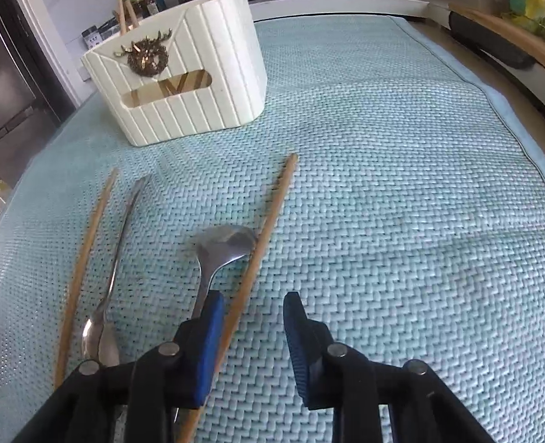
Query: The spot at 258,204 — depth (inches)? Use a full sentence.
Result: The distance from the camera to the spot at 258,204 is 7.1 in.
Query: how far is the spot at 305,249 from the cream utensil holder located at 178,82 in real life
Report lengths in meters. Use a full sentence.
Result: The straight-line distance between the cream utensil holder located at 178,82 and the spot at 305,249 is 0.176 m.
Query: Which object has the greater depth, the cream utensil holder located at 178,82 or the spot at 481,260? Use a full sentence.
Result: Seen from the camera, of the cream utensil holder located at 178,82 and the spot at 481,260 the further one is the cream utensil holder located at 178,82.
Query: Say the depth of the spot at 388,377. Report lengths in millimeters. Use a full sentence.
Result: The camera sees the spot at 388,377 at a depth of 65 mm.
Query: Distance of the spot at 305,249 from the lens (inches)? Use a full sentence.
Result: The depth of the spot at 305,249 is 6.2 in.
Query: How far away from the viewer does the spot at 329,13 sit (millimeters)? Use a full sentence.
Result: The distance between the lens and the spot at 329,13 is 485 mm.
